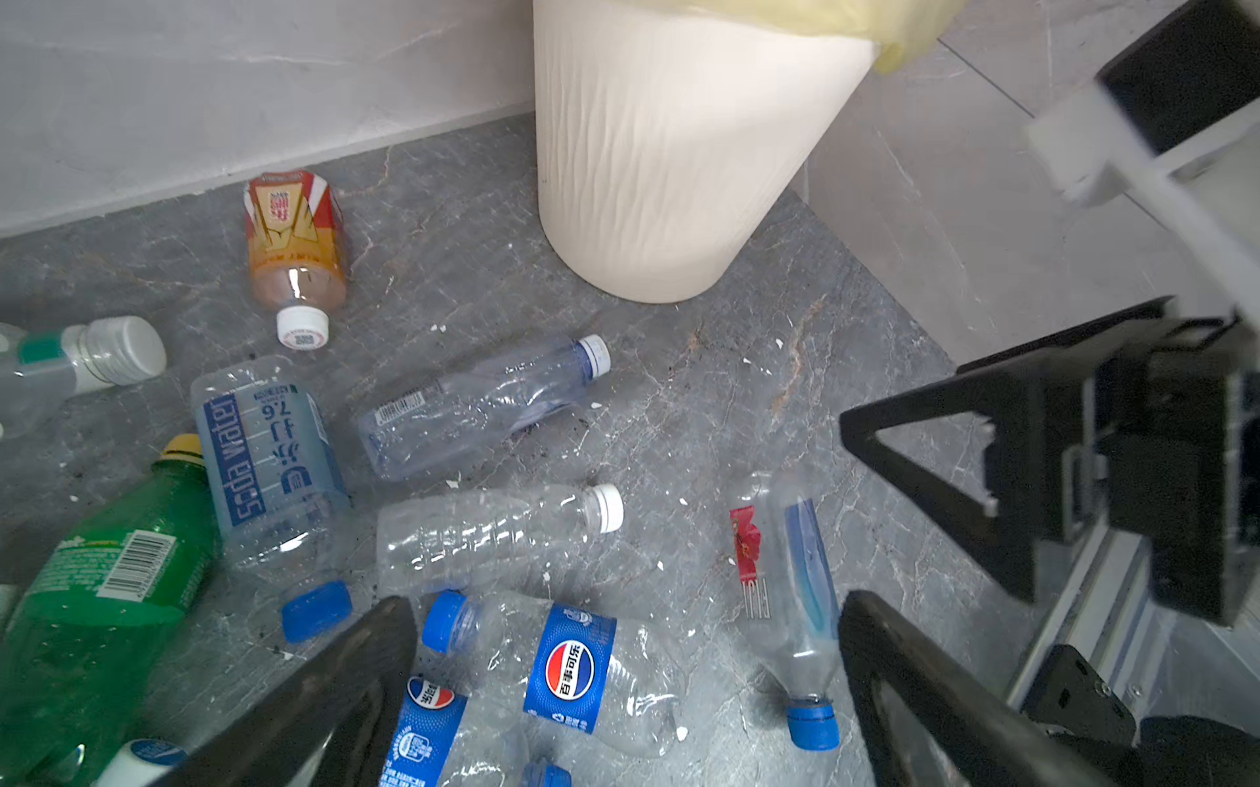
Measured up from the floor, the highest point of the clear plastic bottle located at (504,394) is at 5.5 cm.
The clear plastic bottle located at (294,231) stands 5.8 cm high.
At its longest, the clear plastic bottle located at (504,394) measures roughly 18.1 cm.
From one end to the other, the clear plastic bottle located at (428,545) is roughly 15.4 cm.
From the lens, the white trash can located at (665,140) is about 28.4 cm away.
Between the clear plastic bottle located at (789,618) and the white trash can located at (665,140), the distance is 30.7 cm.
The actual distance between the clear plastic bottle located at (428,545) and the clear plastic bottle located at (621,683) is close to 13.1 cm.
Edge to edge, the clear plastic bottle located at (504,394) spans 5.5 cm.
